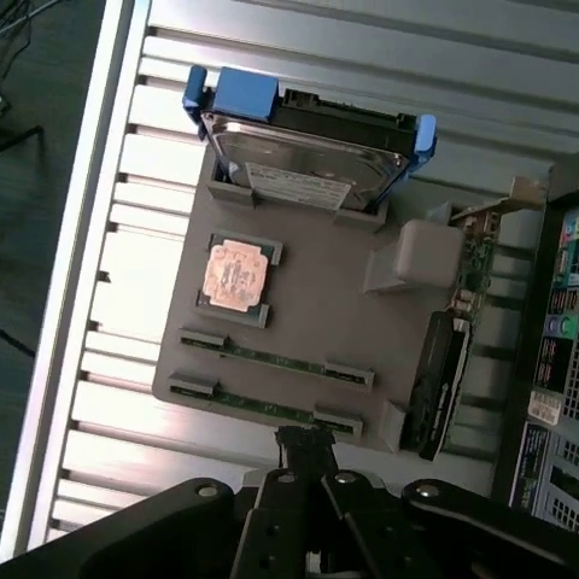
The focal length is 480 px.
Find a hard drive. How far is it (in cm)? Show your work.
Location: (296, 147)
Edges: (193, 119), (411, 172)
Size in pixels = √((411 - 193)² + (172 - 119)²) = 224 px
True size ≈ 11.0 cm
Distance = focal length × true size / size in pixels = 480 × 11.0 / 224 = 23.6 cm
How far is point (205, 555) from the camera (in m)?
0.10
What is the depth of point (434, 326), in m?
0.32
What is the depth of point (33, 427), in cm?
37.3
